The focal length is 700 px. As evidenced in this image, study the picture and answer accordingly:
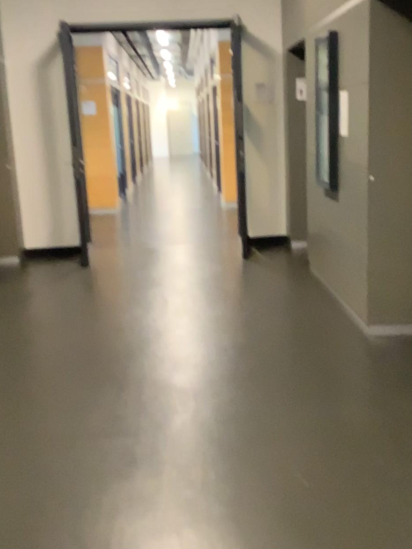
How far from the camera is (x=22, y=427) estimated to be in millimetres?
3428

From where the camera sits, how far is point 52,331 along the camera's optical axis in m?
4.99

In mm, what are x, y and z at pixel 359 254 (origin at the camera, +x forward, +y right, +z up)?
(4502, 993, 129)

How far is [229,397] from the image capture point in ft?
12.1

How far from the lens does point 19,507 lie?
8.89 ft

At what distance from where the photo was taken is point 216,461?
2.99 metres

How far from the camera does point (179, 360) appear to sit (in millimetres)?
4278

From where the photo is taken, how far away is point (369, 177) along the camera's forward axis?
4.31 m

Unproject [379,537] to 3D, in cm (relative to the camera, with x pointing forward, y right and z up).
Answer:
(239, 59, -90)

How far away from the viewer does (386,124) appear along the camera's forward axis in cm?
422

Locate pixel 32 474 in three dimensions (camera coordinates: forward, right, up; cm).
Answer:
(296, -72, -84)

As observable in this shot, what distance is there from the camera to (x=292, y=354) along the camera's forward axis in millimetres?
4275
